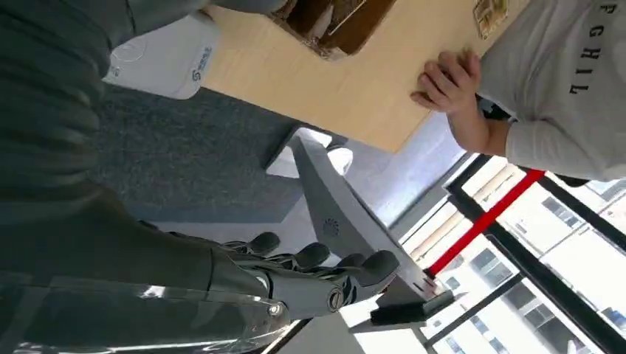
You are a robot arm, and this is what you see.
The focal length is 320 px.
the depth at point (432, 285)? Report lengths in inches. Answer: about 50.4 in
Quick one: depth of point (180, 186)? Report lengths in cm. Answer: about 149.2 cm
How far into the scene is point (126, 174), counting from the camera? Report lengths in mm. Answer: about 1293 mm
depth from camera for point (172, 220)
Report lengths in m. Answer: about 1.626 m
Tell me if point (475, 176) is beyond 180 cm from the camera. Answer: yes
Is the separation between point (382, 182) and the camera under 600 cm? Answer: yes
